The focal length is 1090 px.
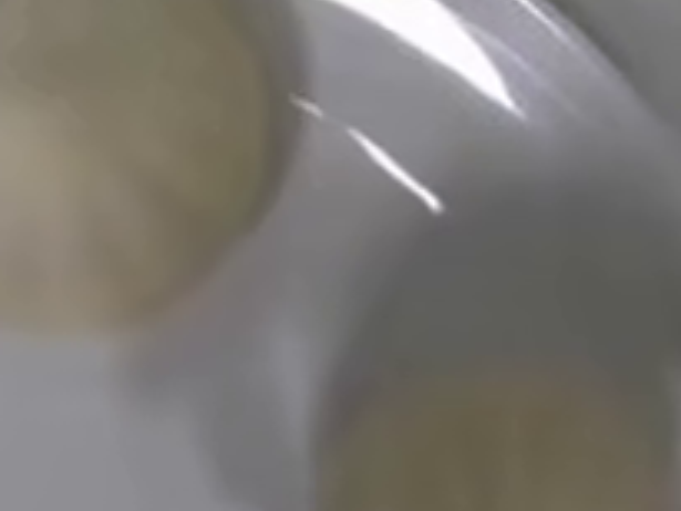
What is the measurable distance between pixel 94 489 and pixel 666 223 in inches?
5.42

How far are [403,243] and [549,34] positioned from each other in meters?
0.056

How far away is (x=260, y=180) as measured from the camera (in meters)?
0.232

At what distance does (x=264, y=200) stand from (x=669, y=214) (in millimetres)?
89

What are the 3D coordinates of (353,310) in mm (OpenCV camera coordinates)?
(3, 13, 245)

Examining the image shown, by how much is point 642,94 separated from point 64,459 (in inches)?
6.03

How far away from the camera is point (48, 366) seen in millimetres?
239

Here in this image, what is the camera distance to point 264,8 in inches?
9.07

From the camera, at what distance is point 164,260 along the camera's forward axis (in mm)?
225

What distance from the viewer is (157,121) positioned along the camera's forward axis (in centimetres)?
21.9

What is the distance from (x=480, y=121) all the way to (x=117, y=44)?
7.6 centimetres

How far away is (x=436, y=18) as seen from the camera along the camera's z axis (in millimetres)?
231

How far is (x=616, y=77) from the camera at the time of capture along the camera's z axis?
0.767 ft

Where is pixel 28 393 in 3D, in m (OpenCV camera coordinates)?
(-0.066, 0.030, 0.238)

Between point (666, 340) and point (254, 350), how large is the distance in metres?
0.097

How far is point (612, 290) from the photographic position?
255mm

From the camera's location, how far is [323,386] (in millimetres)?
246

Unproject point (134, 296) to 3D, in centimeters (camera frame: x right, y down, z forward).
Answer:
(-4.1, 0.9, 22.6)
